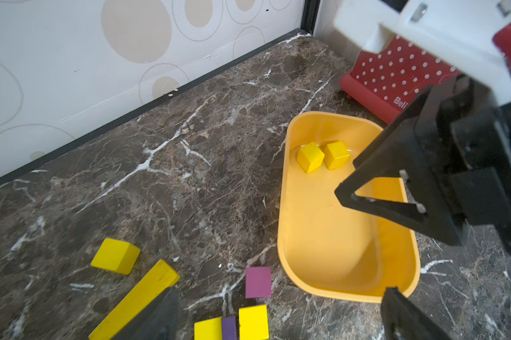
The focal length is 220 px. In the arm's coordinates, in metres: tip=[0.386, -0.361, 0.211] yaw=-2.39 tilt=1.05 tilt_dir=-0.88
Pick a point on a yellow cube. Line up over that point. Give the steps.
Yellow cube: pixel (253, 323)
Going straight down, the gripper lands at: (265, 314)
Gap right in the image ≈ -0.012 m
Gap up in the image ≈ -0.007 m
Image right, in the arm's axes = (cos(yaw), sin(yaw)) = (cos(-2.39), sin(-2.39)) = (-0.731, -0.683)
Image up, in the arm's axes = (-sin(yaw), cos(yaw)) = (0.683, -0.731)
Move = gap right × image right + gap up × image up = -0.012 × (-0.731, -0.683) + (-0.007) × (0.683, -0.731) = (0.004, 0.013) m
Target = tip + move = (0.386, -0.361) + (0.004, 0.013) = (0.390, -0.348) m
Length of the move = √(0.004² + 0.013²) = 0.014 m
Lined up before the move (within 0.02 m)? 0.014 < 0.02, so yes
